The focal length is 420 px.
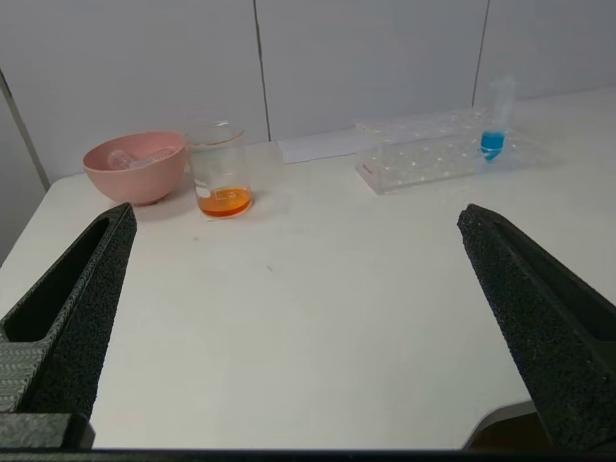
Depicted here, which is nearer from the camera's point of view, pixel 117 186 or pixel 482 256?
pixel 482 256

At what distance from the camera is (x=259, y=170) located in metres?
0.63

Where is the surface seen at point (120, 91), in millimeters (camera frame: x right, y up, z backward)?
(-305, 227, -640)

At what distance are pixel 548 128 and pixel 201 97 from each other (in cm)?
55.8

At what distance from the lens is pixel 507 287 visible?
10.3 cm

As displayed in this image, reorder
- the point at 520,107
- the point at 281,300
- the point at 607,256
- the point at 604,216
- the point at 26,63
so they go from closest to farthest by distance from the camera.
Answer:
the point at 281,300 → the point at 607,256 → the point at 604,216 → the point at 26,63 → the point at 520,107

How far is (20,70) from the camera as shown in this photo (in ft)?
1.91

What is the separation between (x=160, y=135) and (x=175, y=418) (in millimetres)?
450

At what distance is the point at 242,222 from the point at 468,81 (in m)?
0.54

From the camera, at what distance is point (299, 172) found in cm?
61.5

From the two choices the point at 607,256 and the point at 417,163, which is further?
the point at 417,163

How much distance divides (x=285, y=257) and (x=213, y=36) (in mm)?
398

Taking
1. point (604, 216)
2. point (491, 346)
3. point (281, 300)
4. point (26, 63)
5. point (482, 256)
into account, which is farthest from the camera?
point (26, 63)

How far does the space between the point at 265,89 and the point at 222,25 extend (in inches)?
4.81

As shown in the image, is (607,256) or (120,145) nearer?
(607,256)

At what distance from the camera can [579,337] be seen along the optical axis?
3.10 inches

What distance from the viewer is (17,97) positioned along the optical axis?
0.60 metres

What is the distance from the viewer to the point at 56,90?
24.08 inches

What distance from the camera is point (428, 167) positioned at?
0.59m

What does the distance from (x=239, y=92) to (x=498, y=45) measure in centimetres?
47.0

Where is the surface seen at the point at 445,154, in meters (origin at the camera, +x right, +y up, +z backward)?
(0.196, 0.111, -0.618)

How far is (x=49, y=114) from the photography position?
0.63 metres

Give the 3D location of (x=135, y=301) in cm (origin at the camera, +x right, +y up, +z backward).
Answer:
(-17.7, -7.2, -40.6)
